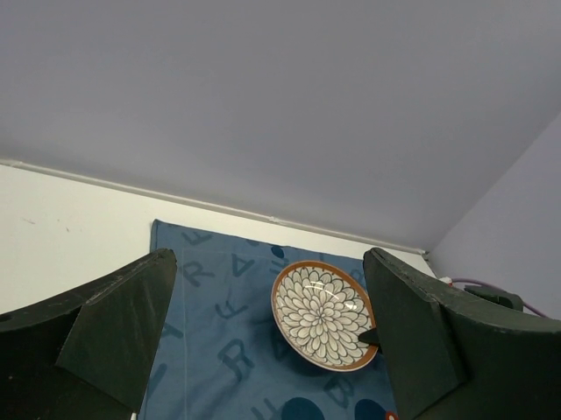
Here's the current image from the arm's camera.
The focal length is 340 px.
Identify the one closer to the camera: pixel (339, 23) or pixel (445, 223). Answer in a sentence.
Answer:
Comparing pixel (339, 23) and pixel (445, 223), the smaller distance from the camera belongs to pixel (339, 23).
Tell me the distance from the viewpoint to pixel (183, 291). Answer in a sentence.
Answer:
From the lens, pixel (183, 291) is about 0.557 meters away.
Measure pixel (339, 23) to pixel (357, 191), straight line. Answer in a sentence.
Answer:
The vector from pixel (339, 23) to pixel (357, 191) has a length of 0.391 meters.
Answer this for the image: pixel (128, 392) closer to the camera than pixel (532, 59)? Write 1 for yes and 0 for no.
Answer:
1
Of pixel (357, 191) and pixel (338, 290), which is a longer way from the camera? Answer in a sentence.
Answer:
Between pixel (357, 191) and pixel (338, 290), the more distant from the lens is pixel (357, 191).
